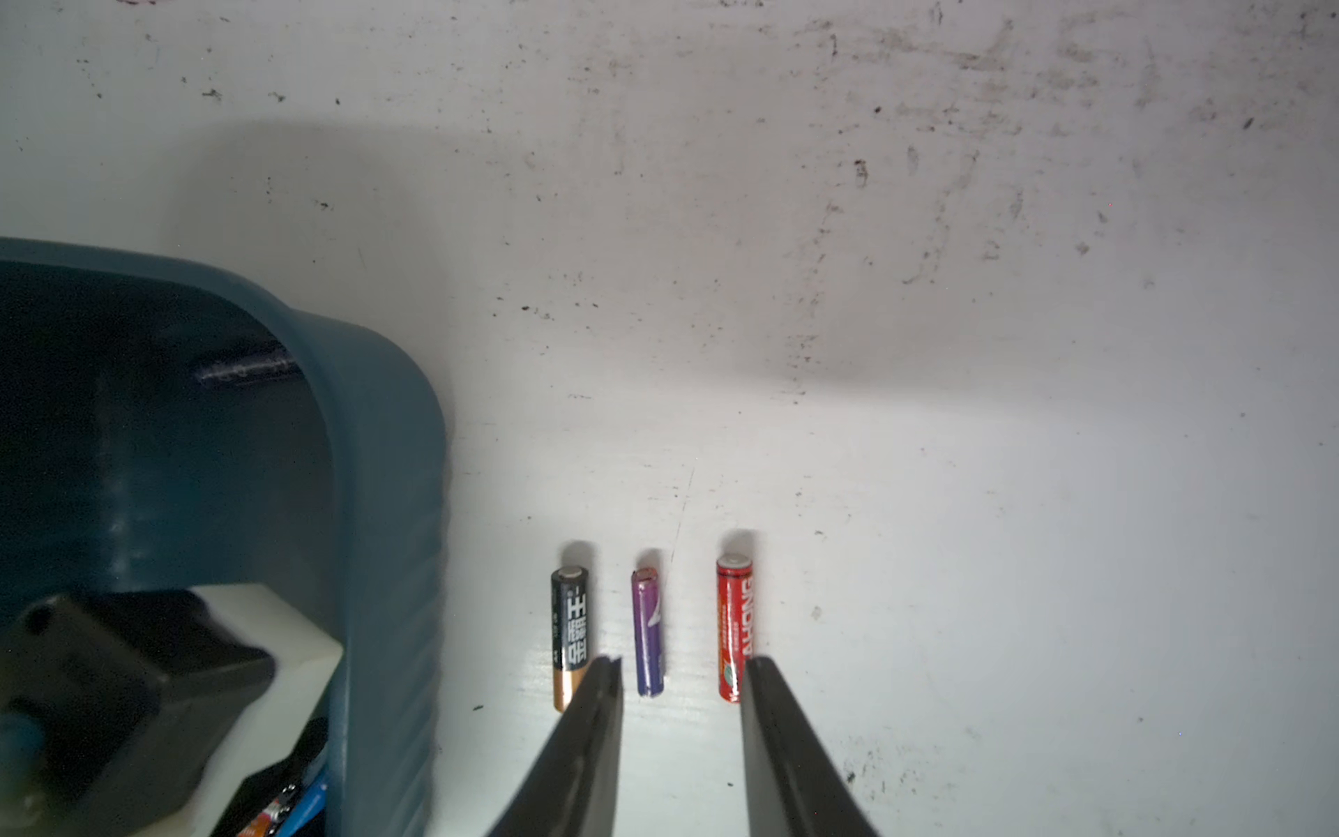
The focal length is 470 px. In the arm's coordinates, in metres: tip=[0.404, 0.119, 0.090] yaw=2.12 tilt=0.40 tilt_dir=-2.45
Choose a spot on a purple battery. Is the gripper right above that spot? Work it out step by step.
Purple battery: at (646, 629)
Going straight down, the gripper lands at: (686, 543)
Error right in the image ≈ -0.014 m
Error up in the image ≈ -0.028 m
Image right, in the arm's axes = (cos(yaw), sin(yaw)) = (cos(2.12), sin(2.12)) = (-0.522, 0.853)
Image up, in the arm's axes = (-sin(yaw), cos(yaw)) = (-0.853, -0.522)
Move = error right * image right + error up * image up = -0.014 * (-0.522, 0.853) + (-0.028) * (-0.853, -0.522) = (0.031, 0.003) m
Goal = tip + move = (0.404, 0.119) + (0.031, 0.003) = (0.435, 0.122) m
Distance to move = sqrt(0.031^2 + 0.003^2) = 0.031 m
Lined up (within 0.02 m)? 0.031 >= 0.02, so no
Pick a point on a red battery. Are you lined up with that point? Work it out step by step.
Red battery: at (734, 622)
Going straight down, the gripper lands at: (686, 543)
Error right in the image ≈ 0.018 m
Error up in the image ≈ -0.022 m
Image right, in the arm's axes = (cos(yaw), sin(yaw)) = (cos(2.12), sin(2.12)) = (-0.522, 0.853)
Image up, in the arm's axes = (-sin(yaw), cos(yaw)) = (-0.853, -0.522)
Move = error right * image right + error up * image up = 0.018 * (-0.522, 0.853) + (-0.022) * (-0.853, -0.522) = (0.009, 0.027) m
Goal = tip + move = (0.404, 0.119) + (0.009, 0.027) = (0.413, 0.146) m
Distance to move = sqrt(0.009^2 + 0.027^2) = 0.028 m
Lined up (within 0.02 m)? 0.028 >= 0.02, so no
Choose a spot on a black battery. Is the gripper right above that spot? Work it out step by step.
Black battery: at (570, 629)
Going straight down, the gripper lands at: (686, 543)
Error right in the image ≈ -0.041 m
Error up in the image ≈ -0.027 m
Image right, in the arm's axes = (cos(yaw), sin(yaw)) = (cos(2.12), sin(2.12)) = (-0.522, 0.853)
Image up, in the arm's axes = (-sin(yaw), cos(yaw)) = (-0.853, -0.522)
Move = error right * image right + error up * image up = -0.041 * (-0.522, 0.853) + (-0.027) * (-0.853, -0.522) = (0.044, -0.021) m
Goal = tip + move = (0.404, 0.119) + (0.044, -0.021) = (0.448, 0.098) m
Distance to move = sqrt(0.044^2 + (-0.021)^2) = 0.049 m
Lined up (within 0.02 m)? 0.049 >= 0.02, so no
